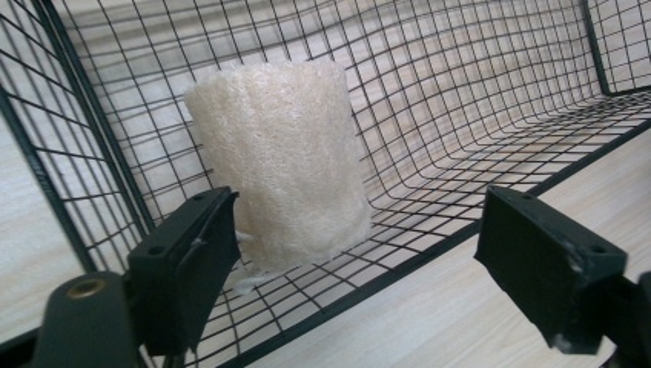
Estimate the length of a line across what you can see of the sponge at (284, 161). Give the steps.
Real size ≈ 7.2 cm
Opposite edges: (258, 63), (312, 263)
Apparent size = √((312 - 258)² + (263 - 63)²) = 207 px
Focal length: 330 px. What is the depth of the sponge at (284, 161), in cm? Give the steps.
Depth = focal length · real size / apparent size = 330 · 7.2 / 207 = 11.5 cm
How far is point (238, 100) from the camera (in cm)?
11.0
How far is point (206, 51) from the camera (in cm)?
16.5
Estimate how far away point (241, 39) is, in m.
0.17
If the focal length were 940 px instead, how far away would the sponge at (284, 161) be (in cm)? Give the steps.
Depth = focal length · real size / apparent size = 940 · 7.2 / 207 = 32.7 cm
